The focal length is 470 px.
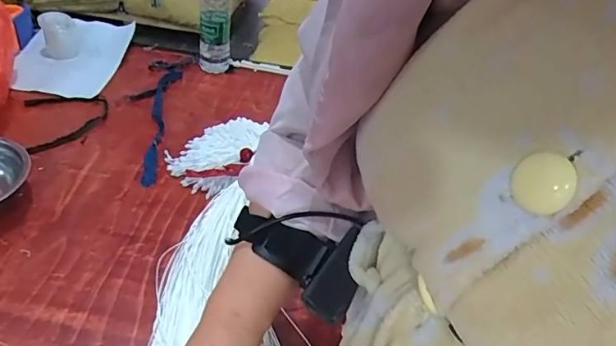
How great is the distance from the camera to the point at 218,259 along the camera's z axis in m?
0.520

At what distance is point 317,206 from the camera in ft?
1.156

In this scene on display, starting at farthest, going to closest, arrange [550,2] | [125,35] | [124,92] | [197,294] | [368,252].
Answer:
[125,35], [124,92], [197,294], [368,252], [550,2]

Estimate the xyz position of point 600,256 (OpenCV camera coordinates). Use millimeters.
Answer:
(93, 27, 161)

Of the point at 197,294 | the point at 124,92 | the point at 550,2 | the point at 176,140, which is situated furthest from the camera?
the point at 124,92

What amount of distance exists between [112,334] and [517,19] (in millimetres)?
458

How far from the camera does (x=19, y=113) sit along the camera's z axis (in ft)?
2.494

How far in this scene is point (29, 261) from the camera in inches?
20.56

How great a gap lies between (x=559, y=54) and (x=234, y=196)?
1.451 ft

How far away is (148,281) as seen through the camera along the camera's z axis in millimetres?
524

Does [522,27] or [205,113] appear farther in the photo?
[205,113]

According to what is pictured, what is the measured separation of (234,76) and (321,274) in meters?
0.685

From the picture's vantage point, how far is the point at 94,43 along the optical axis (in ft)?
3.169

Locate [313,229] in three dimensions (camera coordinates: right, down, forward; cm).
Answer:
(0.3, 4.2, 35.2)

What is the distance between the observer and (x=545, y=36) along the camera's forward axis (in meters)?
0.172

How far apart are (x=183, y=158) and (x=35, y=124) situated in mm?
315

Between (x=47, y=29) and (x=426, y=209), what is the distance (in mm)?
930

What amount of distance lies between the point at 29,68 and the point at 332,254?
0.824m

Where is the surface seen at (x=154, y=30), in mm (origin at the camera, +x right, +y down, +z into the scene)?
(-867, -804, 2554)

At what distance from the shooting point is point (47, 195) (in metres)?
0.604

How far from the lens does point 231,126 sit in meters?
0.722

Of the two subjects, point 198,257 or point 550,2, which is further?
point 198,257

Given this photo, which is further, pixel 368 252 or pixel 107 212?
pixel 107 212
